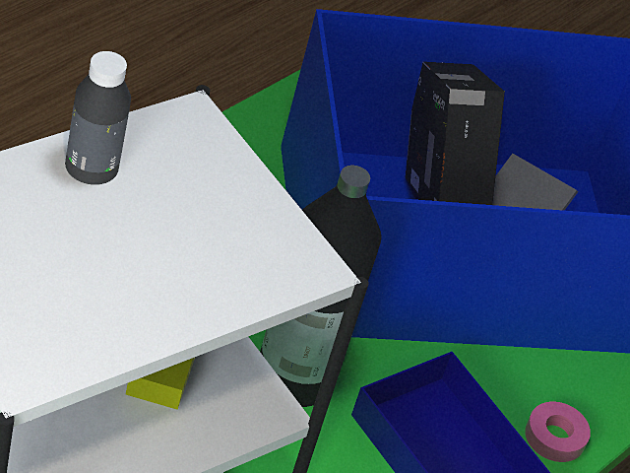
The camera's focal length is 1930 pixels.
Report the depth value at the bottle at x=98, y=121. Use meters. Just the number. 1.61
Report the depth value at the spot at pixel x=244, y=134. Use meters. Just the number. 2.36
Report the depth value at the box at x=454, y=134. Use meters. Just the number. 2.12
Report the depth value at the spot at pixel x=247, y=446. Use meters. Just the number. 1.76
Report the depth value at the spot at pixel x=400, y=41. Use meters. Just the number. 2.24
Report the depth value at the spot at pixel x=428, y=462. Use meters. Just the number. 2.06
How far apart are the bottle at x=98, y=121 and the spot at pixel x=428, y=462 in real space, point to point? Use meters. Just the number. 0.64
